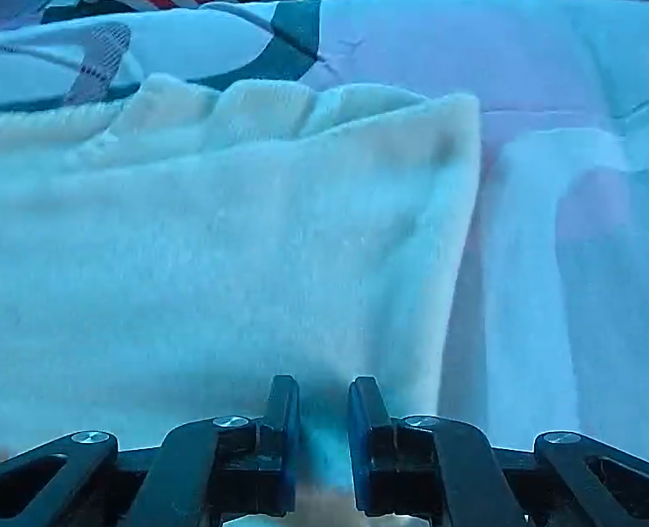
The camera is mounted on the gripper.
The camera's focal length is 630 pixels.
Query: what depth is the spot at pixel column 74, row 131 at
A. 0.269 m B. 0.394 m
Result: A
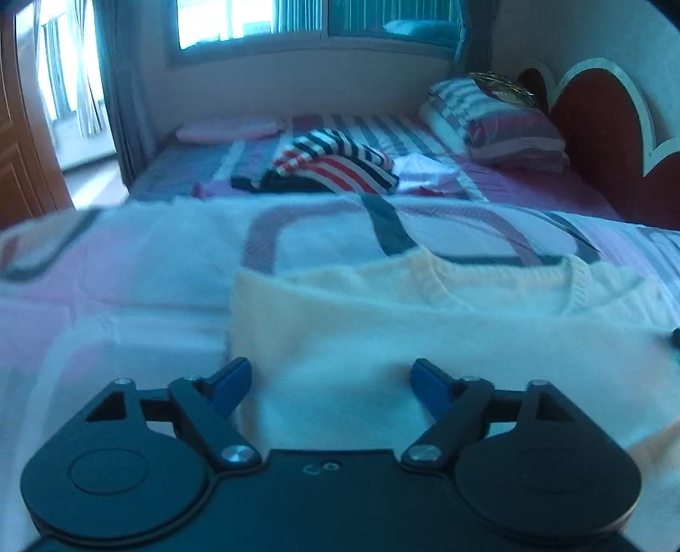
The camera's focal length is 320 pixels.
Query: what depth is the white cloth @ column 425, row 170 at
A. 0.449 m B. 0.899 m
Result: B
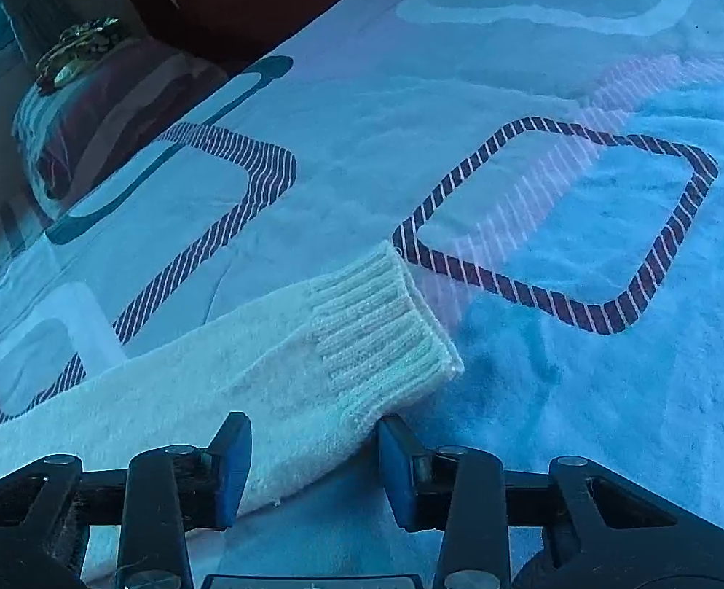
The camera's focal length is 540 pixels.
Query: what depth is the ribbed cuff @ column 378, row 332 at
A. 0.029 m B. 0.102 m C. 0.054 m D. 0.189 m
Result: D
